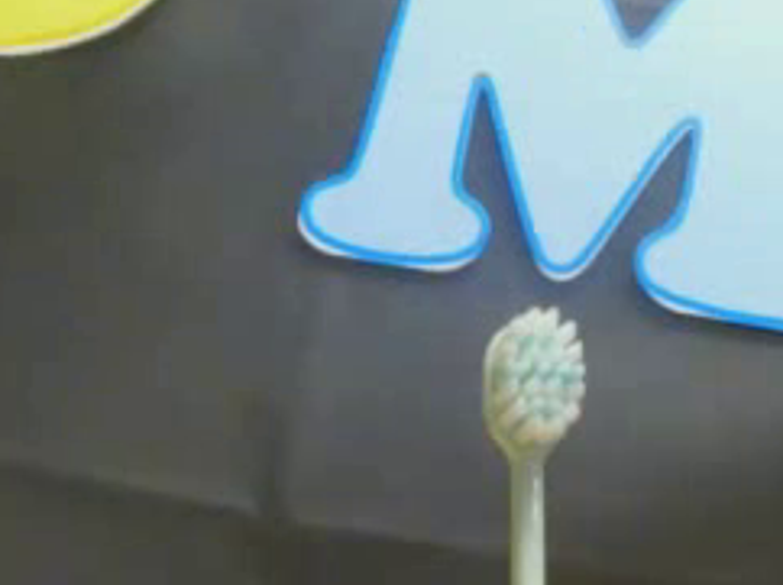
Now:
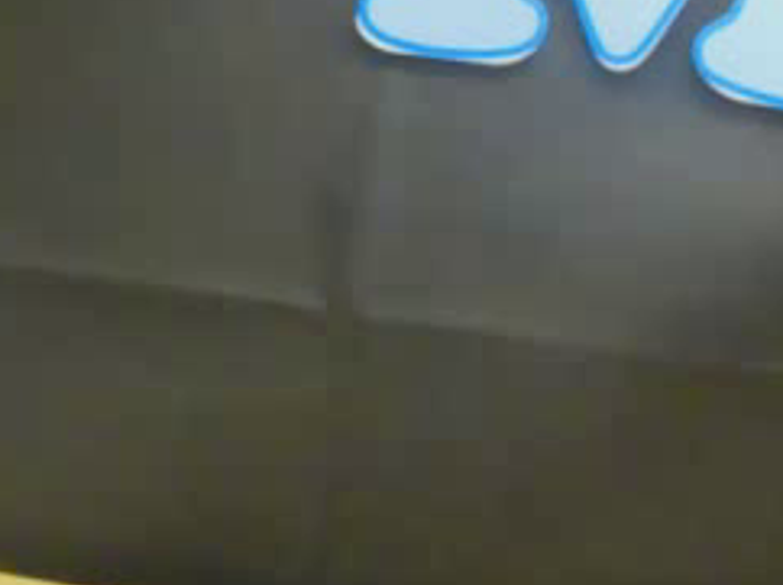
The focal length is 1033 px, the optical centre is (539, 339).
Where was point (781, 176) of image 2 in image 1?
[720, 385]
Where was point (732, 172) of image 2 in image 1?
[671, 382]
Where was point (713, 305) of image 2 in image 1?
[647, 509]
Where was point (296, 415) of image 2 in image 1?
out of view
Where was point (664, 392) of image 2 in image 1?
out of view
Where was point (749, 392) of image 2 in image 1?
out of view
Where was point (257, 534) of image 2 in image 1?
out of view
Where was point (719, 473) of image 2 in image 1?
out of view
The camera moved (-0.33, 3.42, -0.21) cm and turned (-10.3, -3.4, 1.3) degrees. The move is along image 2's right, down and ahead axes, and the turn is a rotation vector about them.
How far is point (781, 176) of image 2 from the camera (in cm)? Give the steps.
In image 1: (720, 385)
Lens distortion: too large to triangulate
Depth ≈ 75.9 cm
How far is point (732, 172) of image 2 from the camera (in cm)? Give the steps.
In image 1: (671, 382)
Lens distortion: too large to triangulate
Depth ≈ 75.6 cm
